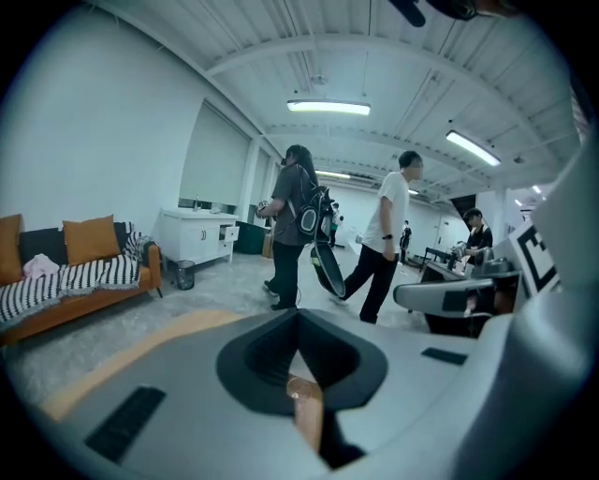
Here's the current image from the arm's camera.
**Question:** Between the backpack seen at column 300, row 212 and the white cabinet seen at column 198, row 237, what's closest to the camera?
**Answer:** The backpack

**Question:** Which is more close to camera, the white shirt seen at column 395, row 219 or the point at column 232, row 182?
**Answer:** The white shirt seen at column 395, row 219

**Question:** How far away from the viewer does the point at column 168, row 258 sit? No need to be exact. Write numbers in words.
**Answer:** One hundred thirty-four centimetres

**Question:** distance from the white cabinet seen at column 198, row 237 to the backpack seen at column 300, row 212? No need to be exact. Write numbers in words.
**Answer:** One hundred thirty-four centimetres

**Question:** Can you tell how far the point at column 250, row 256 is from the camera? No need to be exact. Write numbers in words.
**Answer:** Two hundred seventy-four centimetres

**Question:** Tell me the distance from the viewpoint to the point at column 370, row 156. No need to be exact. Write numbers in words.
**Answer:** Three hundred twenty-three centimetres

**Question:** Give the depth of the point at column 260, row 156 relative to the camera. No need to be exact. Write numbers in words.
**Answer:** Three hundred forty centimetres

